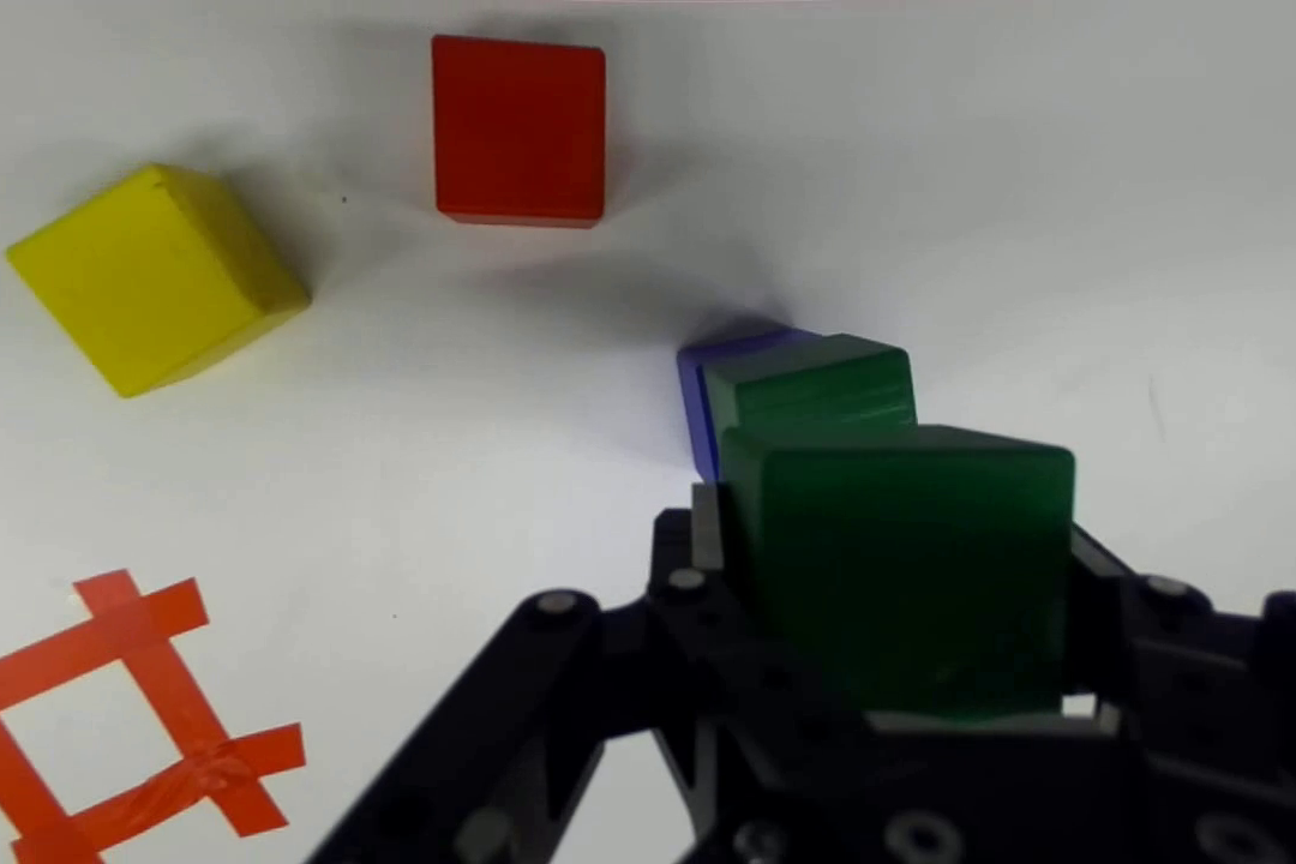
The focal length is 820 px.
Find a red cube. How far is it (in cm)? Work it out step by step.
Position in the image: (517, 88)
Opposite edges: (434, 130), (604, 133)
Span in pixels = √((604 − 434)² + (133 − 130)²) = 170 px
True span ≈ 4.9 cm
Depth = focal length × true span ÷ span in pixels = 820 × 4.9 ÷ 170 = 23.6 cm
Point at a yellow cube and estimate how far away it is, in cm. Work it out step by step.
Position in the image: (160, 280)
Opposite edges: (67, 332), (251, 221)
Span in pixels = √((251 − 67)² + (332 − 221)²) = 215 px
True span ≈ 6.2 cm
Depth = focal length × true span ÷ span in pixels = 820 × 6.2 ÷ 215 = 23.6 cm
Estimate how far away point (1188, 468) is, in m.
0.365
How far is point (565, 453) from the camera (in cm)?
31.5
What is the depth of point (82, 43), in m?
0.262
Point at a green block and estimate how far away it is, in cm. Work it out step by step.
Position in the image: (901, 520)
Opposite edges: (747, 571), (1066, 571)
Span in pixels = 1066 − 747 = 319 px
True span ≈ 5.2 cm
Depth = focal length × true span ÷ span in pixels = 820 × 5.2 ÷ 319 = 13.4 cm
